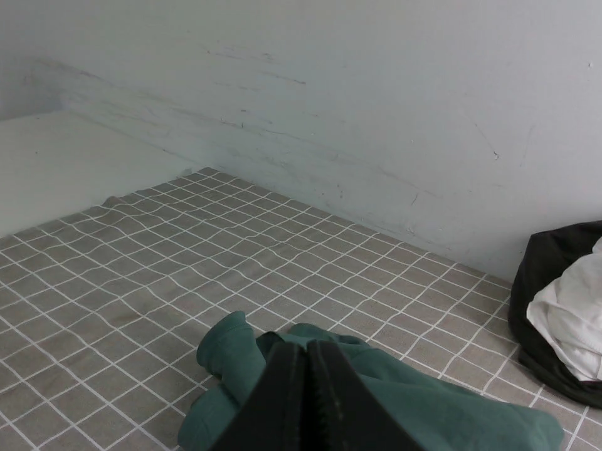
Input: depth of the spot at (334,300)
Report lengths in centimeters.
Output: The spot at (334,300) sits about 78.3 cm away.
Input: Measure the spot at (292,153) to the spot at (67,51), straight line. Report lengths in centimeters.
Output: Straight line: 70.4 cm.
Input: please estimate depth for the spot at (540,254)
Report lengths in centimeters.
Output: Maybe 76.4 cm.
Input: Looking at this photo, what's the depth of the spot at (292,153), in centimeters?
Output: Maybe 106.0 cm.
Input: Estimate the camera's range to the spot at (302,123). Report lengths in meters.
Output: Close to 1.021 m.
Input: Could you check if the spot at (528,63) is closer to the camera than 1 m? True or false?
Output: true
